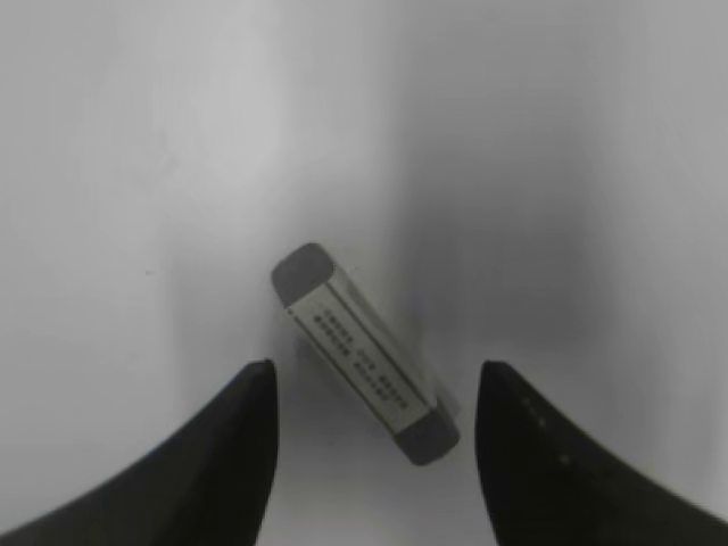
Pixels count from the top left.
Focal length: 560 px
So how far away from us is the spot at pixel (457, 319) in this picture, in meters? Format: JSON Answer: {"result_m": 0.150}
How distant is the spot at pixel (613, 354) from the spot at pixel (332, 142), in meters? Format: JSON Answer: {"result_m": 0.095}
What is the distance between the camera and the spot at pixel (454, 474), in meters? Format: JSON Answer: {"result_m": 0.163}
